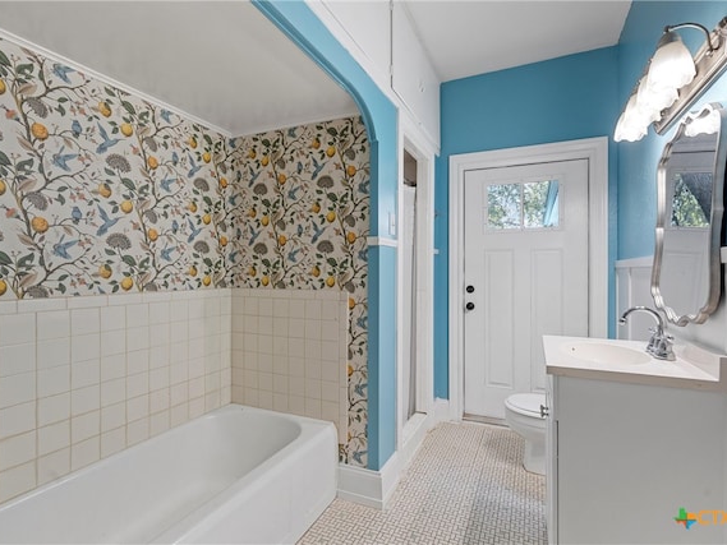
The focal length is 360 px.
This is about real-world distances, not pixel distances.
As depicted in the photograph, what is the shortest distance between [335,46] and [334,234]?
87cm

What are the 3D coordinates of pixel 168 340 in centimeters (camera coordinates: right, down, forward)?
(-100, 35, 190)

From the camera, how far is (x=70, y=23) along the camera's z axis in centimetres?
130

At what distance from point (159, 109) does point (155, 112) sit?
0.03 metres

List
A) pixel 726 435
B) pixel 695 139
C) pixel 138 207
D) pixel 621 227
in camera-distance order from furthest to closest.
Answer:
1. pixel 621 227
2. pixel 138 207
3. pixel 695 139
4. pixel 726 435

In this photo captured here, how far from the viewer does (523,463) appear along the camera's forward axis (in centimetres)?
212

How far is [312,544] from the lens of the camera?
1558mm

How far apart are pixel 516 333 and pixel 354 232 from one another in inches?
60.4

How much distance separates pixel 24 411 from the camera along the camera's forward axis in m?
1.36

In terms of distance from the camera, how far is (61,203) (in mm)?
1494

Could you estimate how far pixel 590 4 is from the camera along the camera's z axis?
6.63 ft

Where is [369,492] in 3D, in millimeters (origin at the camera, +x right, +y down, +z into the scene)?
(36, 1119, 1846)

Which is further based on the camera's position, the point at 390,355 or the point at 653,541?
the point at 390,355

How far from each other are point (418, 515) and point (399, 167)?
5.83 ft

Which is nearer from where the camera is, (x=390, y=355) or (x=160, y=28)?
(x=160, y=28)

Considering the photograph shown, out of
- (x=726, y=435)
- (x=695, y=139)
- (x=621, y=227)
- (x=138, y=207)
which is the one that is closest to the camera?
(x=726, y=435)

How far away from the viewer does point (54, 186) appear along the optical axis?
1.47 m

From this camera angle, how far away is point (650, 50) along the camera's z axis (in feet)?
5.45

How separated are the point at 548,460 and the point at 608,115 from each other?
7.32ft

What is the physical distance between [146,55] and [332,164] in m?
0.91

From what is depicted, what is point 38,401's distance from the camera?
1.39 meters

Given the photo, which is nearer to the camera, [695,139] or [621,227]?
[695,139]

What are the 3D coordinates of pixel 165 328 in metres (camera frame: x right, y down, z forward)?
(-1.01, 0.29, 1.89)
